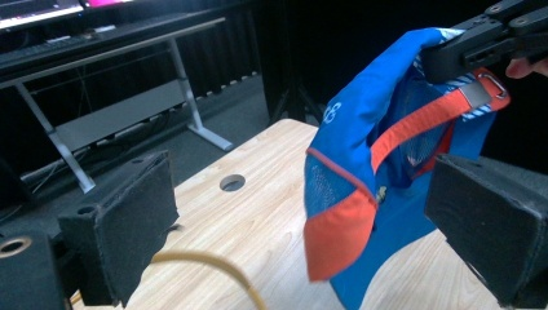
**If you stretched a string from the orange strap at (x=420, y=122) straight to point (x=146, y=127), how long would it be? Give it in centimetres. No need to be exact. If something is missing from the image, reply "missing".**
around 222 cm

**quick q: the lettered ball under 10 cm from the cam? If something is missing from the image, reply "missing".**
missing

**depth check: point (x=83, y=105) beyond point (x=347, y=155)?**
yes

